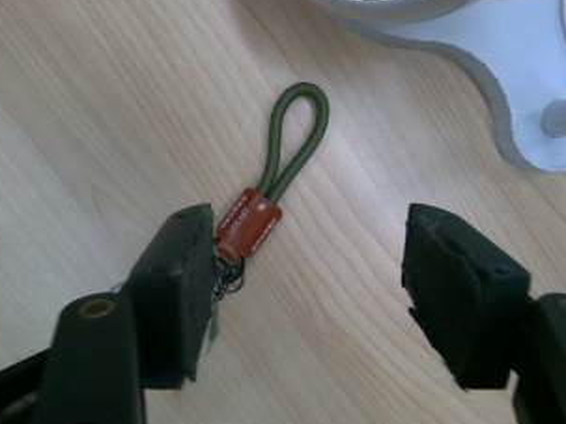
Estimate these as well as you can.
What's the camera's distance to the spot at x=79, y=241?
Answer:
22.5 centimetres or so.
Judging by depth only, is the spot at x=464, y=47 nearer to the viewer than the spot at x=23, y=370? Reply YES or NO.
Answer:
NO.
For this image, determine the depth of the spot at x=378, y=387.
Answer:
25.3 centimetres or so.
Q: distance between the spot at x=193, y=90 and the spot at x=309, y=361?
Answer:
It comes to 17.1 centimetres.
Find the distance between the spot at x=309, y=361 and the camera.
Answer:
Roughly 24.7 centimetres.
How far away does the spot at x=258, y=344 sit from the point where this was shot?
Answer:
It's roughly 24.2 centimetres from the lens.
